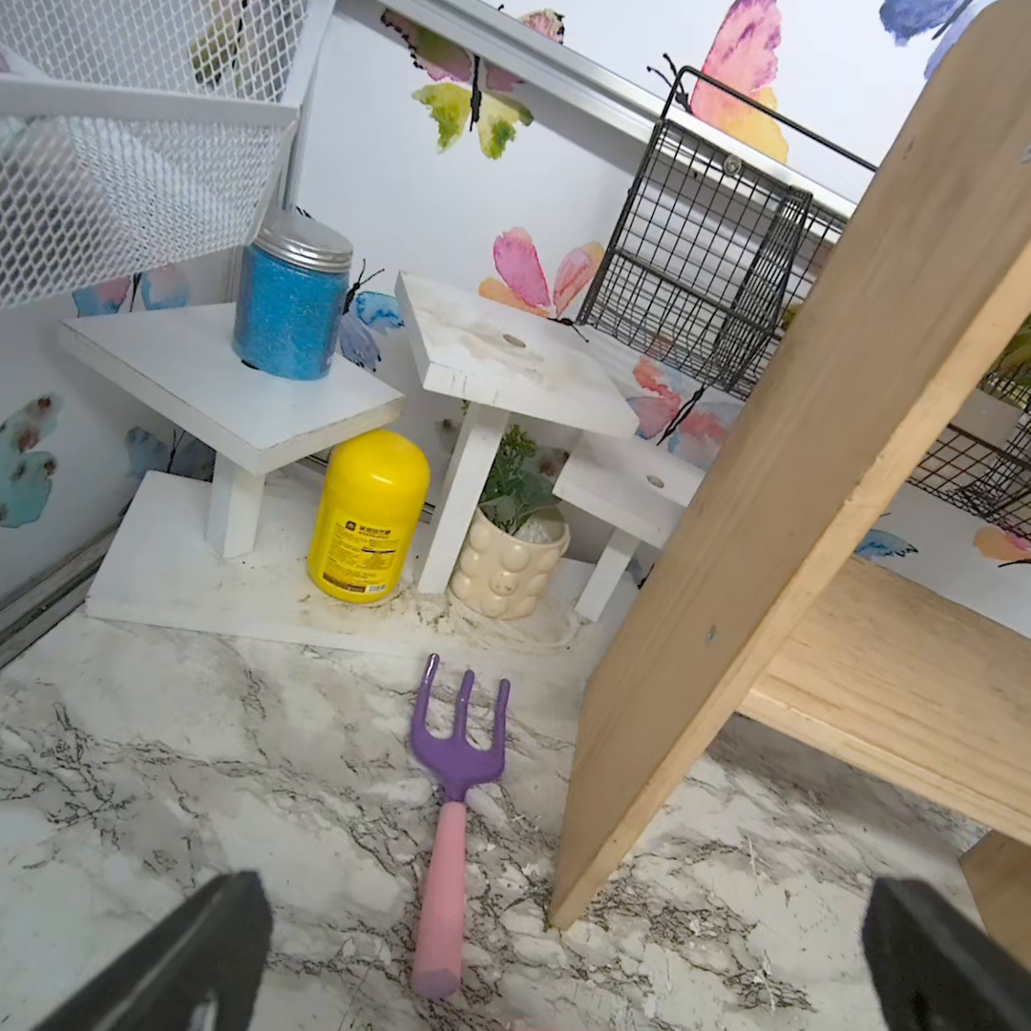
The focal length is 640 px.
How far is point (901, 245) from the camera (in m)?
0.282
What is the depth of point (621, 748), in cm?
39.1
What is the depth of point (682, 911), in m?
0.441
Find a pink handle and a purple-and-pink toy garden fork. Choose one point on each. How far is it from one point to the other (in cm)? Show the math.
Pink handle: at (445, 884), depth ≈ 37.0 cm
Purple-and-pink toy garden fork: at (452, 757), depth ≈ 45.0 cm
Difference in the image plane ≈ 4.5 cm
Depth difference = 45.0 − 37.0 = 8.0 cm
Distance = √(difference in the image plane² + depth difference²) = √(4.5² + 8.0²) = 9.2 cm
